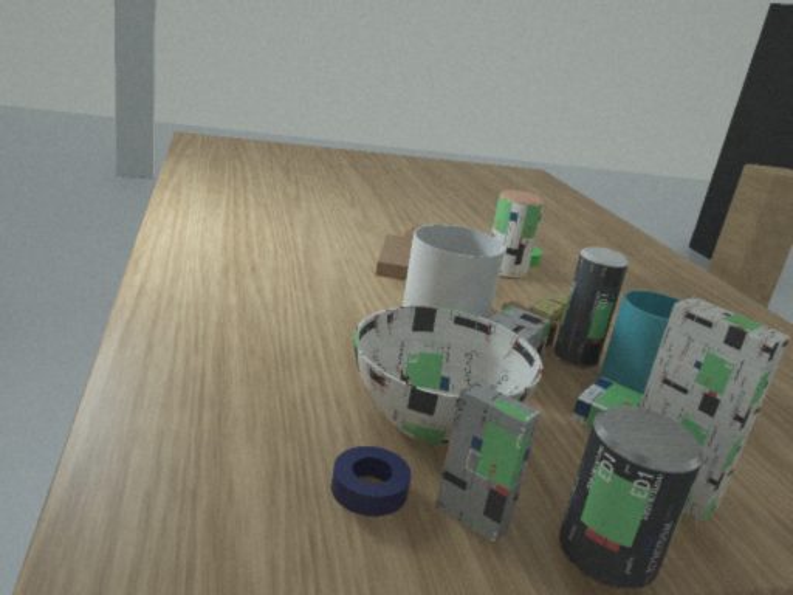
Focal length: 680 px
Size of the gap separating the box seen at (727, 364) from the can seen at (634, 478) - 6.5cm
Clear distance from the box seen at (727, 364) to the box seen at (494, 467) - 14.7cm
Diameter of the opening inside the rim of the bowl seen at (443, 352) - 16.7cm
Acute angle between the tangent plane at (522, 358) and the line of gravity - 15°
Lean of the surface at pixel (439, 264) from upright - 0°
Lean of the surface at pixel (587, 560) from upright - 0°
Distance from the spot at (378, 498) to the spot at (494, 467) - 9.0cm
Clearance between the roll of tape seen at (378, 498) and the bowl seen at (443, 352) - 3.1cm
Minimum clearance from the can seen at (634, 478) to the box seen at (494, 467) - 3.7cm
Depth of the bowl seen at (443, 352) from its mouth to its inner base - 7.2cm
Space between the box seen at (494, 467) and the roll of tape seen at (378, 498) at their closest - 2.3cm
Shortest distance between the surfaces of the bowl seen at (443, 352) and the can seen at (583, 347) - 13.0cm
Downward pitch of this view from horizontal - 23°
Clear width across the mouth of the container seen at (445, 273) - 10.3cm
